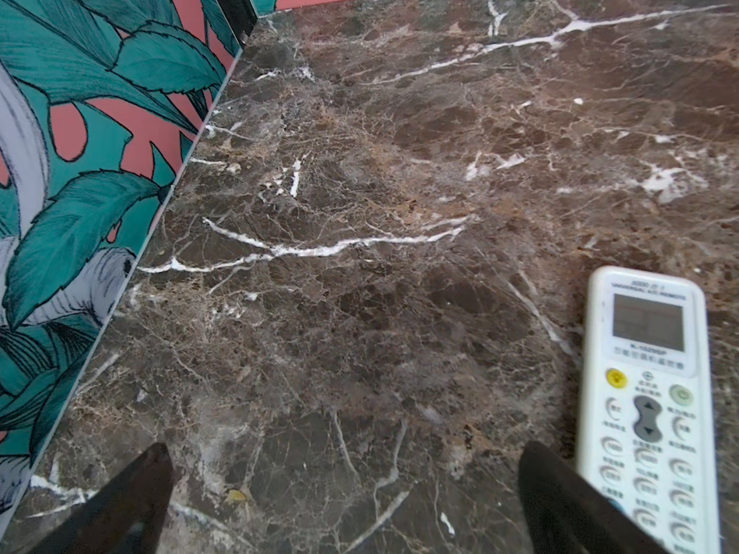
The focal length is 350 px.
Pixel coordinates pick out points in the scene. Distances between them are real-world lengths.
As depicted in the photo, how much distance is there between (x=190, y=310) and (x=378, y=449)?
0.584ft

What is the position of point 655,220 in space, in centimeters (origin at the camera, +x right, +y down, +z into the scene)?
(17.7, -3.4, 23.4)

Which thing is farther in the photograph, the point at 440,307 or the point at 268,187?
the point at 268,187

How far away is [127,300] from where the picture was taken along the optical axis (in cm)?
29.4

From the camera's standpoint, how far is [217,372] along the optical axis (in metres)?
0.251

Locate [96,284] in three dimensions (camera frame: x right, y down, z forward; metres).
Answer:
(-0.276, 0.007, 0.335)

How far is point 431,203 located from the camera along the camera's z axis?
0.891 ft

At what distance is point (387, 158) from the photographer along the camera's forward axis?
0.298 metres

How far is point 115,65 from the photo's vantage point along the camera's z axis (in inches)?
12.65

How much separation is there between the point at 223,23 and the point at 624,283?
1.788 feet

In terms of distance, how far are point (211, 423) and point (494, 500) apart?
179mm

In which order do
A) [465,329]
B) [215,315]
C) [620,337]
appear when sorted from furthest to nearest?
1. [215,315]
2. [465,329]
3. [620,337]

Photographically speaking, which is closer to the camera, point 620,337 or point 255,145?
point 620,337

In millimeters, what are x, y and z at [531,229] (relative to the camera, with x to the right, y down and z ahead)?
(108, -31, 248)

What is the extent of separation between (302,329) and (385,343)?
6.1cm

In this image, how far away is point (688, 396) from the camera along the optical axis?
0.587 feet

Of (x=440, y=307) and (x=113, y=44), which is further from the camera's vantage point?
(x=113, y=44)

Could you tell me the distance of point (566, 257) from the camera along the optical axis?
0.236 m

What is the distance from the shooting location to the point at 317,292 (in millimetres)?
261

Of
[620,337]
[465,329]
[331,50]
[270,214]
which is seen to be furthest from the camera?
[331,50]

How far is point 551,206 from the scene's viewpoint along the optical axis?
251mm

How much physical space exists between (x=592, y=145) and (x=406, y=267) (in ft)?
0.519

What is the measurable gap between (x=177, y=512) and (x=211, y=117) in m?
0.346
